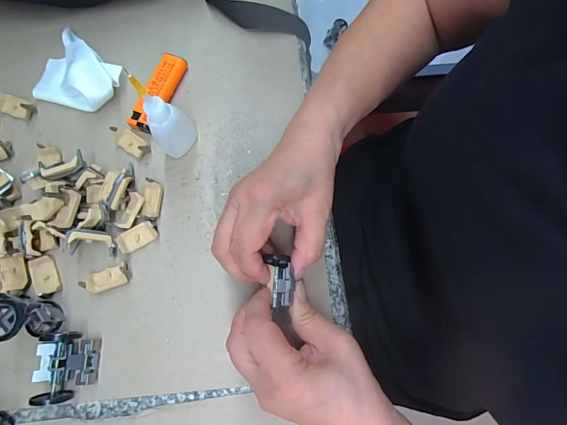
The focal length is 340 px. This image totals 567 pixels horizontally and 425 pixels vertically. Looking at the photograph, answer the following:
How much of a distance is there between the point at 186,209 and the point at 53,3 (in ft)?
0.833

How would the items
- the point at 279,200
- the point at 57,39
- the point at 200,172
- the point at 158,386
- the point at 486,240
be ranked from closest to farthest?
1. the point at 486,240
2. the point at 279,200
3. the point at 158,386
4. the point at 200,172
5. the point at 57,39

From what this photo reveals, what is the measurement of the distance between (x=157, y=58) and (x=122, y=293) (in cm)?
23.3

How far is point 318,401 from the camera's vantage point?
19.8cm

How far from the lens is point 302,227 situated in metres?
0.238

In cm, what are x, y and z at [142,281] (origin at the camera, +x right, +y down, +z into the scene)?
(-11.8, 5.8, 28.4)

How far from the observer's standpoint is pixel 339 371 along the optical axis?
206 millimetres

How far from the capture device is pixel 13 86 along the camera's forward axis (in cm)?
33.4

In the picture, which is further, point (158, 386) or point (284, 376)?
point (158, 386)

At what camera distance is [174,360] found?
268mm

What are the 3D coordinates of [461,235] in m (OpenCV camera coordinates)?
(0.104, 0.014, 0.198)

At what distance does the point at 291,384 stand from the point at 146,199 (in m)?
0.193

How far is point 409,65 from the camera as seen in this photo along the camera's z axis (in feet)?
0.956

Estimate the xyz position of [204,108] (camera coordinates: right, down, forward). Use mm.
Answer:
(-75, -99, 324)

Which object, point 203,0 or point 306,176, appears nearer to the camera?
point 306,176

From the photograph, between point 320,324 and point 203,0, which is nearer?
point 320,324

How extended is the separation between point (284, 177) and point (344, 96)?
0.091 meters

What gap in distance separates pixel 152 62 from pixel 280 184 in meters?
0.229

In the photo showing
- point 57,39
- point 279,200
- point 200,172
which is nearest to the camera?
point 279,200

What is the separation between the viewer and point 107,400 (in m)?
0.262

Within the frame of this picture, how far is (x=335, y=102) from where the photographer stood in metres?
0.261

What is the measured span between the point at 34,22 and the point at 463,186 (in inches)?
17.19

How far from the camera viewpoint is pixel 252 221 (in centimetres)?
21.5
